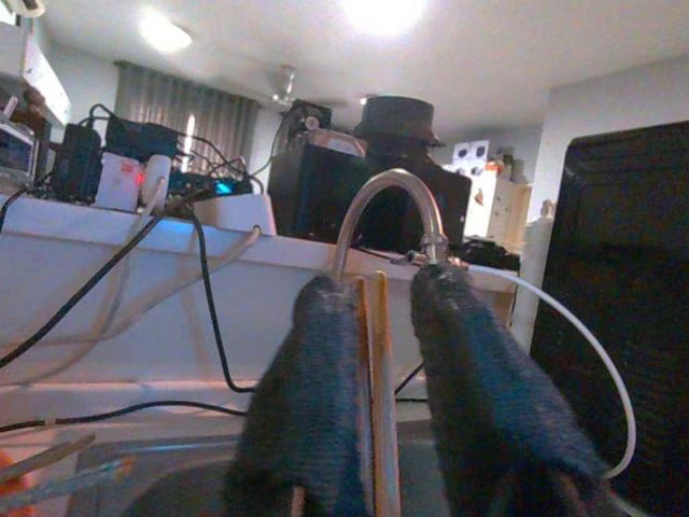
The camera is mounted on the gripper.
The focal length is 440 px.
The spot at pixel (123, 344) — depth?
18.6 in

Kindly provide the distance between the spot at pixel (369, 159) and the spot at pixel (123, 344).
17.5 in

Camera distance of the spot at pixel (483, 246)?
30.2 in

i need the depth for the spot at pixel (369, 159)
27.7 in

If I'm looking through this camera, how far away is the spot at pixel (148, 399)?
19.4 in

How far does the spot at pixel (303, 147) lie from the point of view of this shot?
25.6 in

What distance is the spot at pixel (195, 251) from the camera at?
18.8 in

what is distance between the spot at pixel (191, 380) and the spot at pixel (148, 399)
1.9 in

